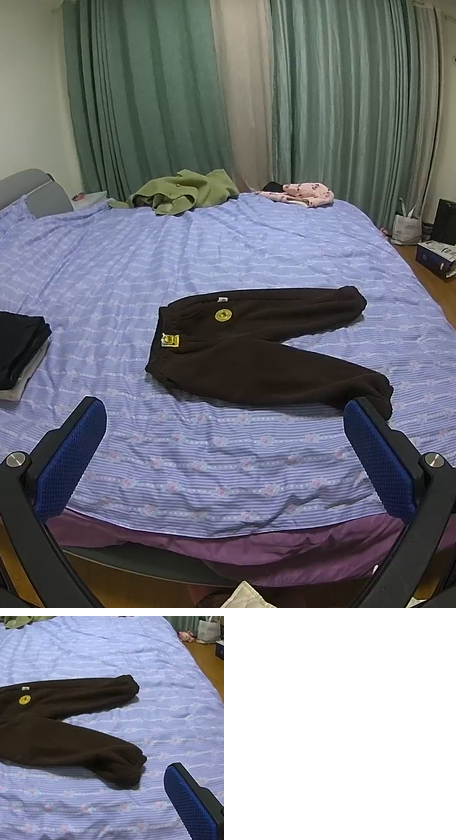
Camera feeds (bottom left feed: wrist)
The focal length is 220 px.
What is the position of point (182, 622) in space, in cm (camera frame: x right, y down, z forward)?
(92.7, -125.8, 239.6)

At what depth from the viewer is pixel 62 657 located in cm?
94.4

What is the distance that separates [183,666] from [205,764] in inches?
21.44

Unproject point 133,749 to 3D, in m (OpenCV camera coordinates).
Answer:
(0.055, 0.054, 0.556)

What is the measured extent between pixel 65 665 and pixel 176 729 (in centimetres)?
53.7

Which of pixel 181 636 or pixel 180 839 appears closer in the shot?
pixel 180 839

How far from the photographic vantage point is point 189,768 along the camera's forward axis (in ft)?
1.90

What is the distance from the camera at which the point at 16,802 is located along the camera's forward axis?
0.48 m

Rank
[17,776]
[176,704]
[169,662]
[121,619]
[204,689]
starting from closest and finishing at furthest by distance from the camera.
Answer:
[17,776] < [176,704] < [204,689] < [169,662] < [121,619]

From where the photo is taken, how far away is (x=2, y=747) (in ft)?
1.83

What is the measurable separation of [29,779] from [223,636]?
2.77m

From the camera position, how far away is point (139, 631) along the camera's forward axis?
1.22 meters

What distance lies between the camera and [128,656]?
3.244ft

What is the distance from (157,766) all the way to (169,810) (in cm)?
13.4

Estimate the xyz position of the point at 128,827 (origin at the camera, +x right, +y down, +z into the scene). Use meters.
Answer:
(0.045, 0.228, 0.465)

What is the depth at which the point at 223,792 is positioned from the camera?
52.3cm

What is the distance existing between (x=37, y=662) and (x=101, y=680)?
0.35 m

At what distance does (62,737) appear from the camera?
589 millimetres

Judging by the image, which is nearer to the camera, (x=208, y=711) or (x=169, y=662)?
(x=208, y=711)

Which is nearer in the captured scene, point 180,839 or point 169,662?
point 180,839

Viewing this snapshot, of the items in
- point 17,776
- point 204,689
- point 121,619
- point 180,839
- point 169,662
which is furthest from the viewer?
point 121,619

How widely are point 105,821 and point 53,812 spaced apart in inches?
4.91

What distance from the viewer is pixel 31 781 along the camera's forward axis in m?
0.53
